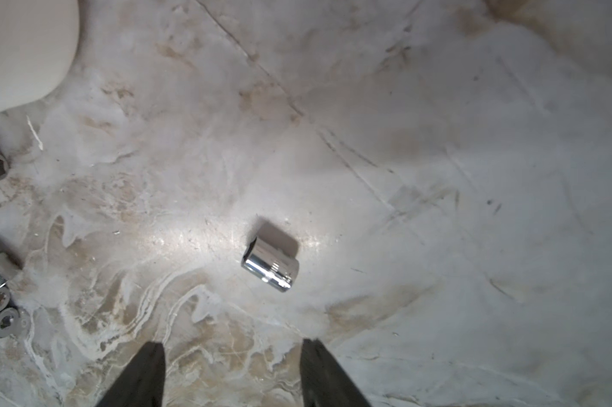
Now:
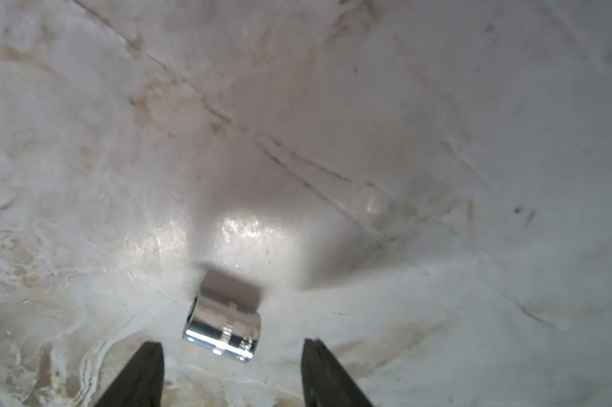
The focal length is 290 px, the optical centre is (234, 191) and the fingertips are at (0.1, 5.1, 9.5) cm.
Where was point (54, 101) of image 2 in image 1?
[188, 86]
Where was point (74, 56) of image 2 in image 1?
[210, 59]
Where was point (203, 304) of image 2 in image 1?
[259, 245]
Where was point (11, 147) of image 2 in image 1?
[147, 113]
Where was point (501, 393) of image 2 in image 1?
[472, 356]
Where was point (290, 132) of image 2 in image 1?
[342, 127]
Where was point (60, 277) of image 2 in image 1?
[151, 215]
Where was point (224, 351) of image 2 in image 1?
[270, 279]
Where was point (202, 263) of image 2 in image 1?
[261, 216]
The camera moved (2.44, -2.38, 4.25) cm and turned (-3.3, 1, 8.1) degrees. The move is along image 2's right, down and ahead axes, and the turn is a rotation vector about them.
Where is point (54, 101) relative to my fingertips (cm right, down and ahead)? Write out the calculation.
Same point in image 1: (188, 86)
Lens distortion: small
Corrected for the turn = (188, 86) rotated by (3.3, -1, -8.1) degrees = (166, 75)
Disparity in x = 166 − 54 = 112 px
Pixels from centre = 166 − 234 = -68 px
Depth = (focal length × move right − pixels from centre × move ahead) / disparity = (290 × 2.44 − (-68) × 4.25) / 112 = (707.6 − (-289)) / 112 = 996.6 / 112 = 8.9 cm
Right of the camera ≈ -5.5 cm
Down from the camera ≈ -2.6 cm
From the fingertips = (right, down, depth) − fingertips = (-5.5, -2.6, 8.9) − (0.1, 5.1, 9.5) = (-5.6, -7.7, -0.6) cm
Would the fingertips close on that exact spot? no
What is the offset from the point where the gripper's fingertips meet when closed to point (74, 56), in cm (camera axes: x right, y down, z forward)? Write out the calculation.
Same point in image 1: (210, 59)
Lens distortion: small
Corrected for the turn = (210, 59) rotated by (3.3, -1, -8.1) degrees = (184, 43)
Disparity in x = 184 − 74 = 110 px
Pixels from centre = 184 − 234 = -50 px
Depth = (focal length × move right − pixels from centre × move ahead) / disparity = (290 × 2.44 − (-50) × 4.25) / 110 = (707.6 − (-212.5)) / 110 = 920.1 / 110 = 8.4 cm
Right of the camera ≈ -4.6 cm
Down from the camera ≈ -3.6 cm
From the fingertips = (right, down, depth) − fingertips = (-4.6, -3.6, 8.4) − (0.1, 5.1, 9.5) = (-4.7, -8.7, -1.1) cm
Would the fingertips close on that exact spot? no
